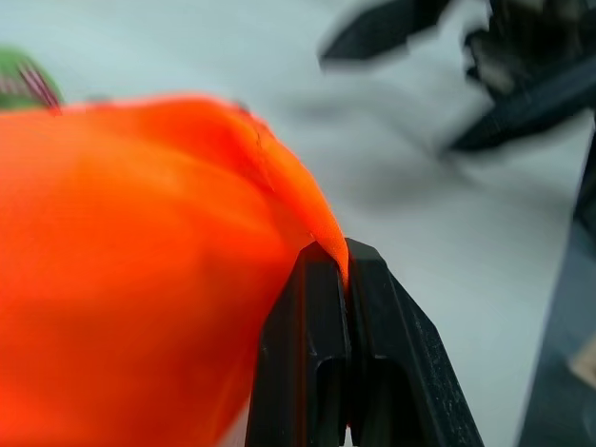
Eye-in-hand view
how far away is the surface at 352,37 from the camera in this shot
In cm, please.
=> 17.9 centimetres or so.
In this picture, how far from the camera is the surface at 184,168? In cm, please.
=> Approximately 10.8 centimetres.
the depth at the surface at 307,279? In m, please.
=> Around 0.071 metres.
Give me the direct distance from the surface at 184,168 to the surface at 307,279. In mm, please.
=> It comes to 57 millimetres.
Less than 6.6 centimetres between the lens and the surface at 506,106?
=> No.
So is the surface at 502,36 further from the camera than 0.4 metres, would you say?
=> No.
